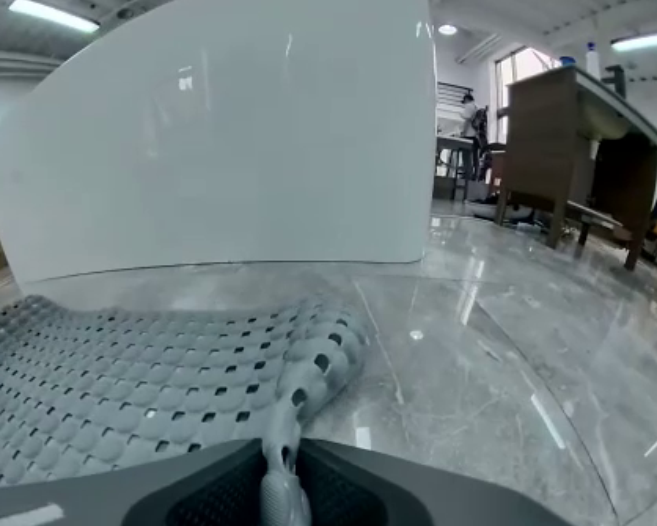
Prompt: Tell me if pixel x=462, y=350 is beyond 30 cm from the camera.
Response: No.

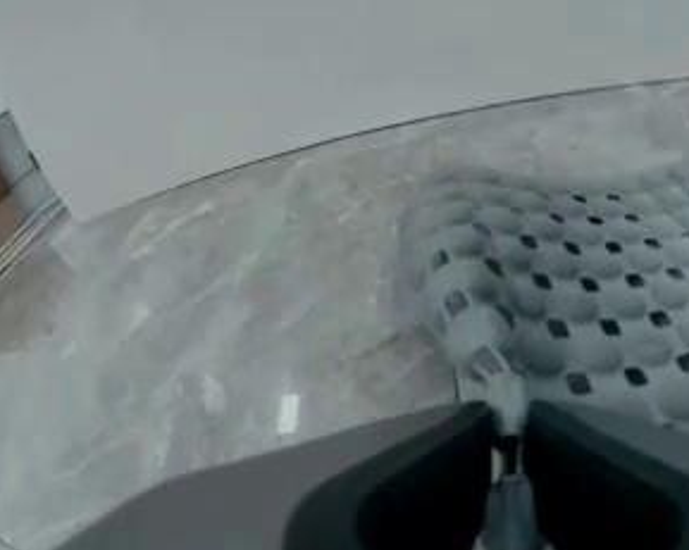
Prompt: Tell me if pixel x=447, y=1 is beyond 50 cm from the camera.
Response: No.

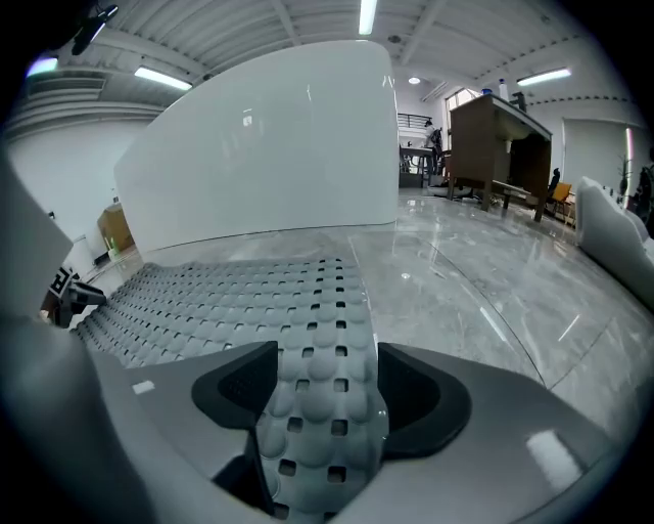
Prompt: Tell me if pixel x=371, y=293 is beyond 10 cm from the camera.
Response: Yes.

